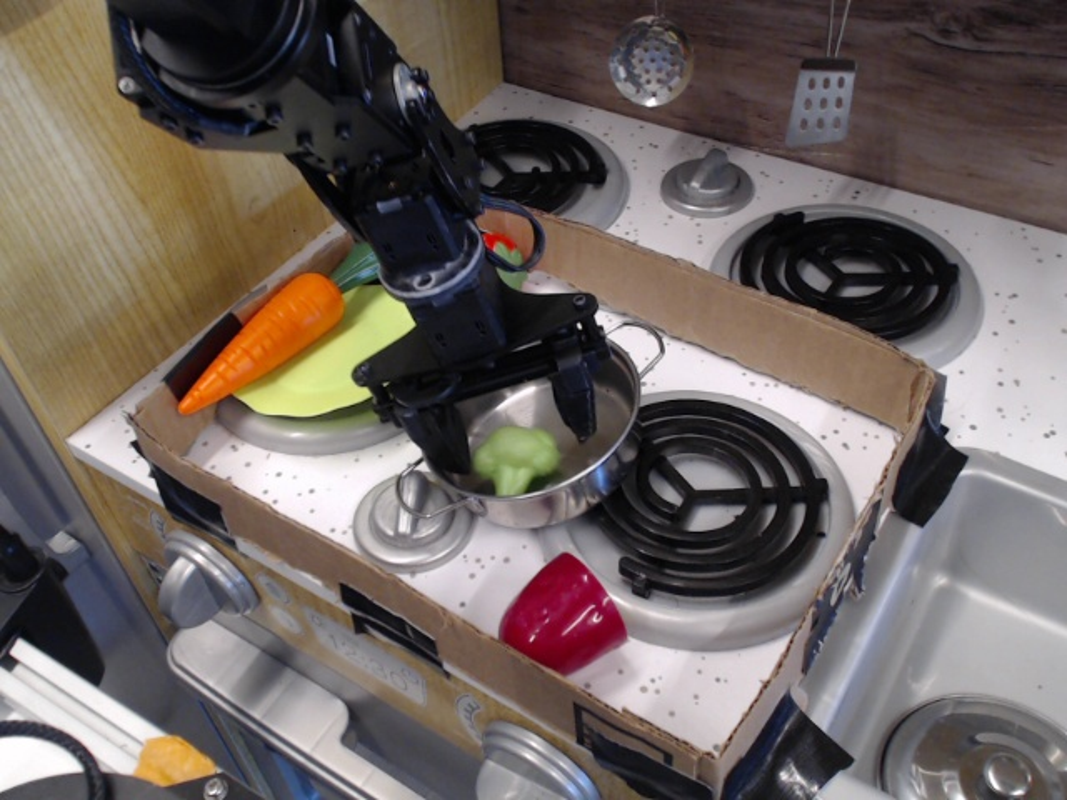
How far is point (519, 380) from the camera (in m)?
0.408
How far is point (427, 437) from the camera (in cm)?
41.5
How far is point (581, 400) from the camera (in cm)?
40.6
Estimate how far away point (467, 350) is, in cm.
38.4
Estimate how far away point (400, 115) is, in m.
0.297
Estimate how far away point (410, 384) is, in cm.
40.5
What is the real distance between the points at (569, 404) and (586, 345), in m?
0.025
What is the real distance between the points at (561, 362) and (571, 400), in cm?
1.9
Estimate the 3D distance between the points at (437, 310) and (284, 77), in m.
0.131
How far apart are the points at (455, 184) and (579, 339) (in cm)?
9.6
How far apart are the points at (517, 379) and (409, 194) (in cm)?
10.2
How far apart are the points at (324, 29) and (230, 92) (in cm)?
4.7
